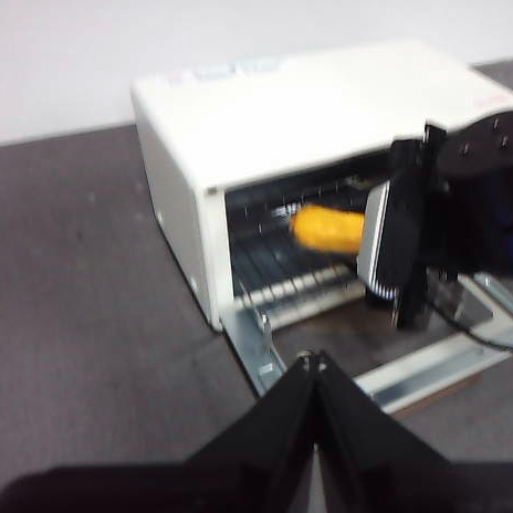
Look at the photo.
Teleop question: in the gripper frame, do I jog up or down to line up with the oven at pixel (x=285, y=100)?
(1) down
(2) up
2
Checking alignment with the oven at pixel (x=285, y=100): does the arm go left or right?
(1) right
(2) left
2
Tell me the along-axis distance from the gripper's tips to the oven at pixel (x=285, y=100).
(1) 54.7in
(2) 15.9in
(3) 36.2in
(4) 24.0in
2
